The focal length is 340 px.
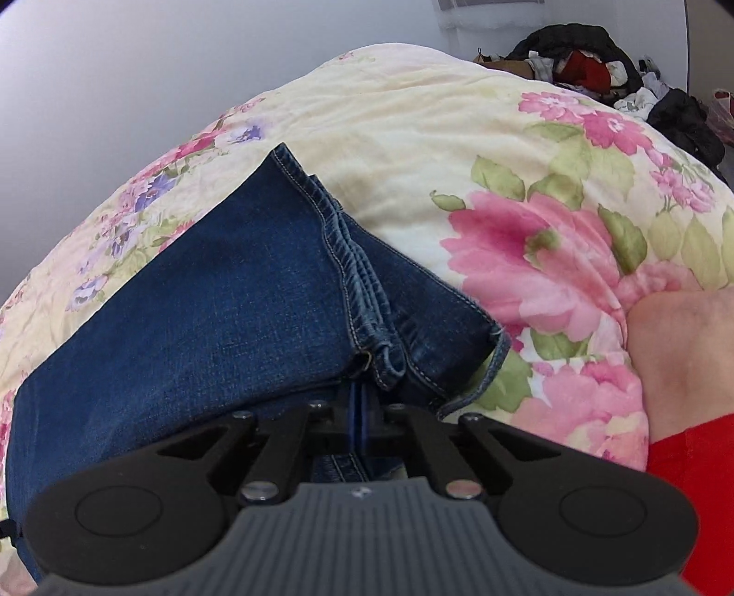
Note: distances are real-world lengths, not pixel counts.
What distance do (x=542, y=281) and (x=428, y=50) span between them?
0.537 meters

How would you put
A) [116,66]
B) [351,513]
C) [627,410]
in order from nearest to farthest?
[351,513], [627,410], [116,66]

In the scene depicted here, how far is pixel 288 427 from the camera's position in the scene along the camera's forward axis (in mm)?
82

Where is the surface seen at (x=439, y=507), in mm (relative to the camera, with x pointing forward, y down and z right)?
(50, 35, 12)

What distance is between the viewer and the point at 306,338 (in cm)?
15.1

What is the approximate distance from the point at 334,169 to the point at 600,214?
21.7cm

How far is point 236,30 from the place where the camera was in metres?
1.221

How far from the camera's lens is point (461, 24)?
1.448m

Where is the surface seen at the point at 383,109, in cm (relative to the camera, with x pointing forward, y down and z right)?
(35.0, -21.1, 1.9)

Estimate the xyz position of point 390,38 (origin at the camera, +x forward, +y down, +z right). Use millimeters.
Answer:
(1450, -1366, 129)

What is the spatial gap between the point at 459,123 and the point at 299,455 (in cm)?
29.7

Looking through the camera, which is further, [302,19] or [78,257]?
[302,19]

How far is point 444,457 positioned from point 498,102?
1.060 ft

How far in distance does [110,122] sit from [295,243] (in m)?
1.931

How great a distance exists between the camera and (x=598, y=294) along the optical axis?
0.583ft

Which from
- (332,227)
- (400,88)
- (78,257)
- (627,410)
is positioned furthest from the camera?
(78,257)

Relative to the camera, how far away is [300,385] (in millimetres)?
138

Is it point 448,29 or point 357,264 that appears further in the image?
point 448,29

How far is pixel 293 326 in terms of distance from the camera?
15.9 centimetres

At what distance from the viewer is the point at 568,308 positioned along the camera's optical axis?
171 mm

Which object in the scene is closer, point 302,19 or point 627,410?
point 627,410

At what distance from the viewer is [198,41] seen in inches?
47.21

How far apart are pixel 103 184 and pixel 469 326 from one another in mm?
2163
